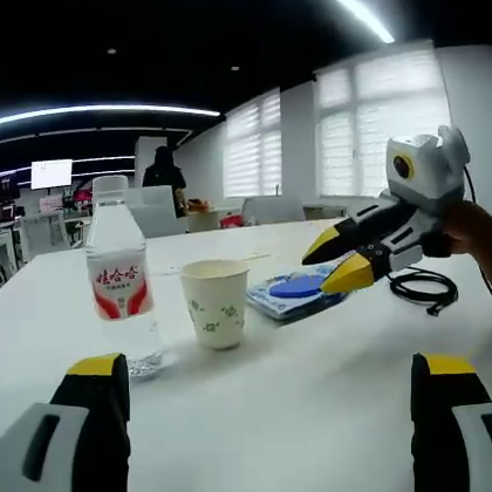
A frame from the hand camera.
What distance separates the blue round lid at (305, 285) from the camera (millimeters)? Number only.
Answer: 379
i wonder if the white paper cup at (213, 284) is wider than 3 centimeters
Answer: Yes
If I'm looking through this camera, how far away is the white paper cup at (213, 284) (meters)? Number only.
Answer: 0.21
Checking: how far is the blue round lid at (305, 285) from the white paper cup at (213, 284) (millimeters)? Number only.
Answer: 195
